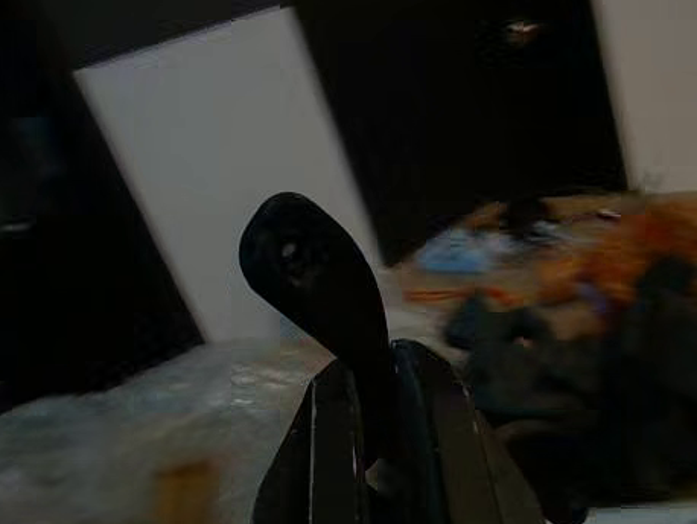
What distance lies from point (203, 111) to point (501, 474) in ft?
2.885

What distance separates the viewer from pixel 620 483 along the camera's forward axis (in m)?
0.248

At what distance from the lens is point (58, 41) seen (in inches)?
31.66

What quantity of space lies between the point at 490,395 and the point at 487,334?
42 mm

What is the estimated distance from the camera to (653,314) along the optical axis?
0.258 m

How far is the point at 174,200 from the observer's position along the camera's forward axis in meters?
0.869

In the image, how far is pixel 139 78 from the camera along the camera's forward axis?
0.846 meters

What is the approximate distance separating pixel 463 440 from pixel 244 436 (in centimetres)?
28.5

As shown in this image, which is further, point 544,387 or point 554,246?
point 554,246

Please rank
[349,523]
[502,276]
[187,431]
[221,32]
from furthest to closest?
[221,32]
[502,276]
[187,431]
[349,523]

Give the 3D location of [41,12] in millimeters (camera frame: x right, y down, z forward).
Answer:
(-398, -322, 798)

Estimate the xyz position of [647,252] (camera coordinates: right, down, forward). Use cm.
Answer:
(17.6, -0.6, 37.0)

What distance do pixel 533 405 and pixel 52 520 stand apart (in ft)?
0.914

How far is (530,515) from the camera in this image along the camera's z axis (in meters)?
0.072

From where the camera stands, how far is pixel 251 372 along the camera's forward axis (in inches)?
13.87

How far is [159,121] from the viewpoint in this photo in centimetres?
85.8

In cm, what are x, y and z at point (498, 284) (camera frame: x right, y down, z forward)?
(13.5, 2.0, 56.7)

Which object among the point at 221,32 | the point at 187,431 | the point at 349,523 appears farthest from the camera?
the point at 221,32

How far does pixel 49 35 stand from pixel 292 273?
0.854 meters

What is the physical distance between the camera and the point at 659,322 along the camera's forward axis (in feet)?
0.837

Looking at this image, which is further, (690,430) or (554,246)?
(554,246)

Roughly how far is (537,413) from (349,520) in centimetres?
21.4

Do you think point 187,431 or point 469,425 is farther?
point 187,431
